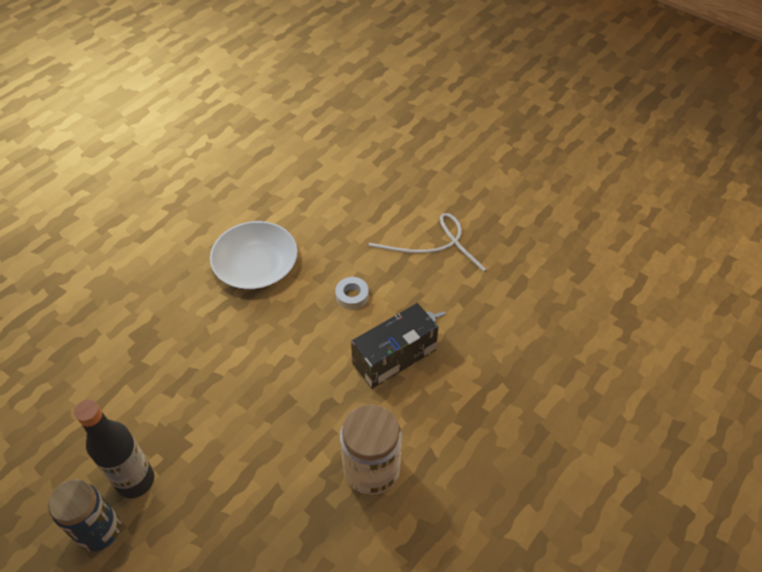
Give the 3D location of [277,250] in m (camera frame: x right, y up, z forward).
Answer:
(-0.195, 0.068, 1.388)

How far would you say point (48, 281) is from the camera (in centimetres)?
135.2

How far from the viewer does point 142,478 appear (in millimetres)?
1081

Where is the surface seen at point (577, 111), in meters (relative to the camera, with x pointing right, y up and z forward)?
(0.438, 0.389, 1.634)

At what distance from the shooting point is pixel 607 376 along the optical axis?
1.232m

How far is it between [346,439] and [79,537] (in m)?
0.387

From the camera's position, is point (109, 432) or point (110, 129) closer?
point (109, 432)

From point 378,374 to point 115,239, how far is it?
0.599 m

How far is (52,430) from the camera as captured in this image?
1174 mm

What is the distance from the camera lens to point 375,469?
1.029 metres

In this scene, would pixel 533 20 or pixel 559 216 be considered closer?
pixel 559 216

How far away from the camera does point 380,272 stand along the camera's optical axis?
1.364m

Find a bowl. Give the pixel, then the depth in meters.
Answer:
[253,255], 1.384 meters

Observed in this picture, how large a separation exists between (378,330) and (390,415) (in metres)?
0.194

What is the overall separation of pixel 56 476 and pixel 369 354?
0.515 meters

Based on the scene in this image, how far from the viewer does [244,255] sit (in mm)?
1384

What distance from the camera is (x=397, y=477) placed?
111.6 cm

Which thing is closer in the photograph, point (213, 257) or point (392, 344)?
point (392, 344)
